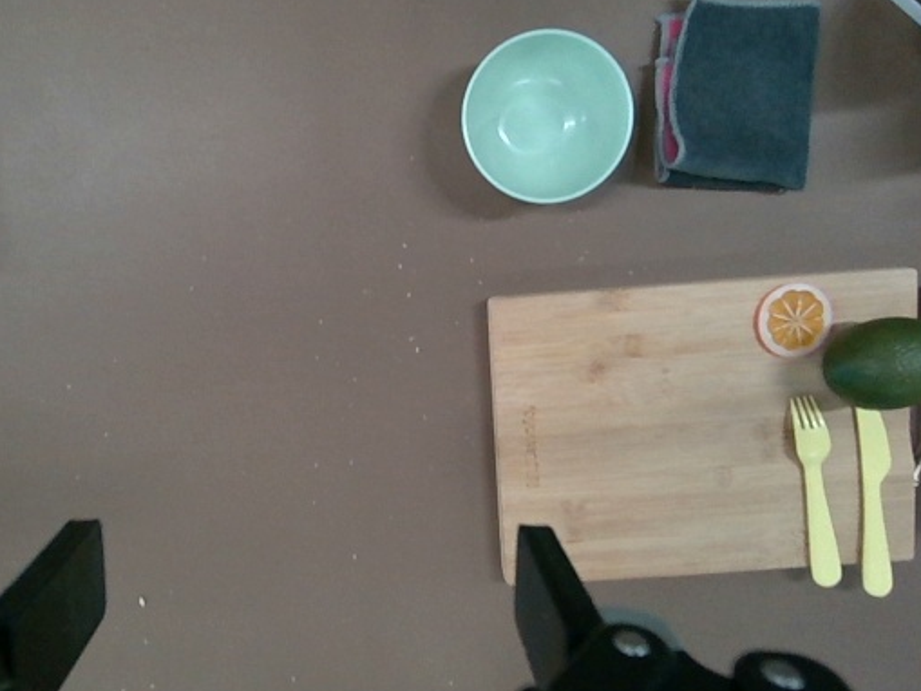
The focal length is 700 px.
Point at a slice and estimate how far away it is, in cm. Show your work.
Position in the image: (795, 315)
Edges: (755, 320), (831, 320)
Size in the image = 831 - 755 = 76 px
Physical size ~ 5.8 cm
Depth = focal length * physical size / size in the image = 700 * 5.8 / 76 = 53.4 cm
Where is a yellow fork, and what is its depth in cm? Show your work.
Position in the image: (811, 433)
Edges: (806, 397), (830, 586)
Size in the image = sqrt((830 - 806)**2 + (586 - 397)**2) = 191 px
Physical size ~ 15.7 cm
Depth = focal length * physical size / size in the image = 700 * 15.7 / 191 = 57.5 cm
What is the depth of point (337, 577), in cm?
59.1
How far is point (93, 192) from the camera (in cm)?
56.1
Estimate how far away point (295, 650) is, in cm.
60.1
